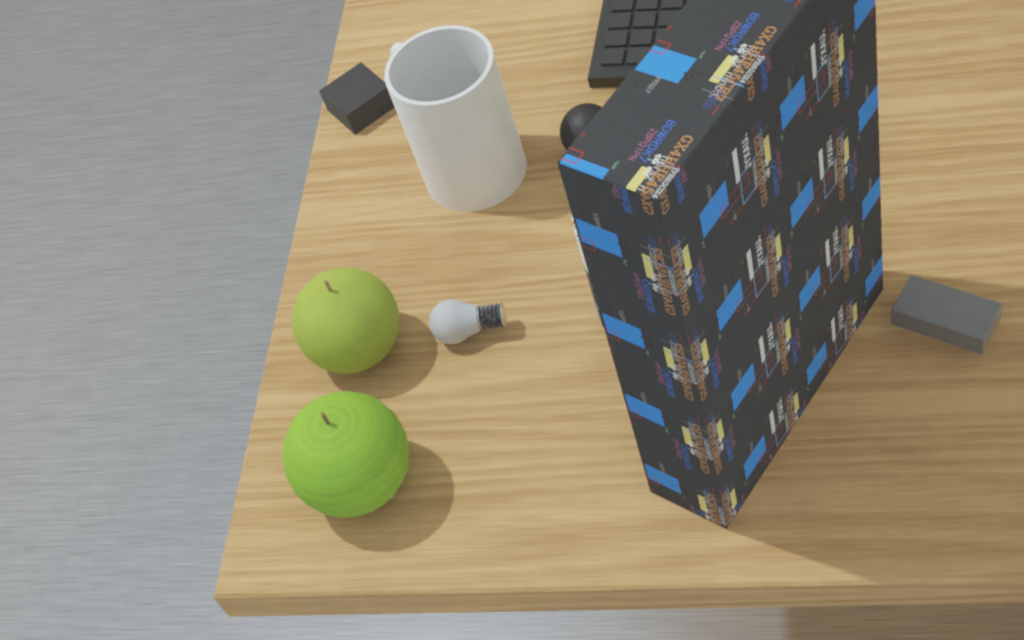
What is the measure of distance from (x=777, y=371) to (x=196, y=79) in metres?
1.746

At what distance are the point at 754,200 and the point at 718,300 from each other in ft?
0.168

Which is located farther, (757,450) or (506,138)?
(506,138)

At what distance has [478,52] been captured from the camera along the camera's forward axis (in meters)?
0.996

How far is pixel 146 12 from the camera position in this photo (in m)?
2.508

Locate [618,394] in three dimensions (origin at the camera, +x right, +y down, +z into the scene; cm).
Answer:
(6.6, 4.6, 91.2)

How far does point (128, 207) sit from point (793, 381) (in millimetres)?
1589

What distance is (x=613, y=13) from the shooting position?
3.601 feet

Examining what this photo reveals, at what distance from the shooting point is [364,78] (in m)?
1.108

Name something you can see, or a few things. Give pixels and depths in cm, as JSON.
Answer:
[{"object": "mug", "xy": [461, 127], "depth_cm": 96.7}]

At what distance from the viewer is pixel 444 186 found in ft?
3.332

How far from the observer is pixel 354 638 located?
1.703m

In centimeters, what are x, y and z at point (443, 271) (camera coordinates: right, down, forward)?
(-4.7, -3.3, 100.4)

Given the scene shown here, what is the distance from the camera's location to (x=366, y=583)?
87.0 cm

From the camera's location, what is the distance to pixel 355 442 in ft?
2.795

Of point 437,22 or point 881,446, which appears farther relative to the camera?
point 437,22

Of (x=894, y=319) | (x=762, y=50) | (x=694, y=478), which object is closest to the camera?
(x=762, y=50)

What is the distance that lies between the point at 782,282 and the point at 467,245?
0.993 ft
